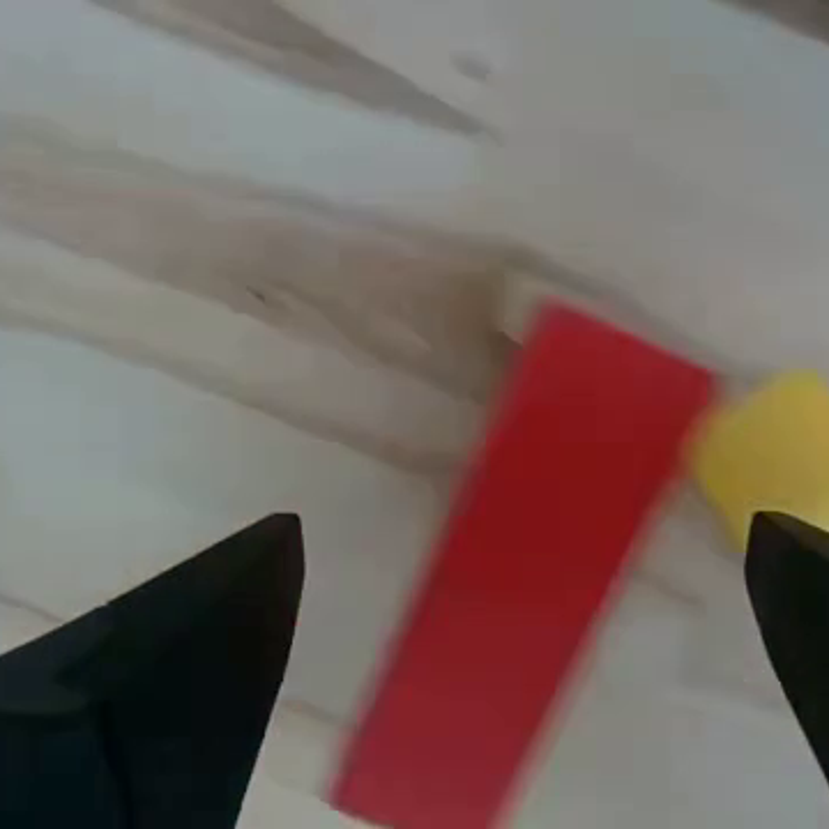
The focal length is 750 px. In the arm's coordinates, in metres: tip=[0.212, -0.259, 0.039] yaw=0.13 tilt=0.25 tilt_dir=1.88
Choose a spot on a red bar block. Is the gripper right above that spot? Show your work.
Red bar block: pixel (519, 574)
Where the gripper would land: (525, 536)
Error right in the image ≈ -0.001 m
Error up in the image ≈ -0.006 m
Image right, in the arm's axes = (cos(yaw), sin(yaw)) = (cos(0.13), sin(0.13)) = (0.992, 0.130)
Image up, in the arm's axes = (-sin(yaw), cos(yaw)) = (-0.130, 0.992)
Move = error right * image right + error up * image up = -0.001 * (0.992, 0.130) + (-0.006) * (-0.130, 0.992) = (0.000, -0.006) m
Goal = tip + move = (0.212, -0.259) + (0.000, -0.006) = (0.212, -0.265) m
Distance to move = sqrt(0.000^2 + (-0.006)^2) = 0.006 m
Lined up (within 0.02 m)? 0.006 < 0.02, so yes
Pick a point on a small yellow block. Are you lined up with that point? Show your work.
Small yellow block: pixel (795, 461)
Where the gripper would land: (525, 536)
Error right in the image ≈ 0.055 m
Error up in the image ≈ 0.005 m
Image right, in the arm's axes = (cos(yaw), sin(yaw)) = (cos(0.13), sin(0.13)) = (0.992, 0.130)
Image up, in the arm's axes = (-sin(yaw), cos(yaw)) = (-0.130, 0.992)
Move = error right * image right + error up * image up = 0.055 * (0.992, 0.130) + 0.005 * (-0.130, 0.992) = (0.054, 0.012) m
Goal = tip + move = (0.212, -0.259) + (0.054, 0.012) = (0.266, -0.247) m
Distance to move = sqrt(0.054^2 + 0.012^2) = 0.055 m
Lined up (within 0.02 m)? 0.055 >= 0.02, so no
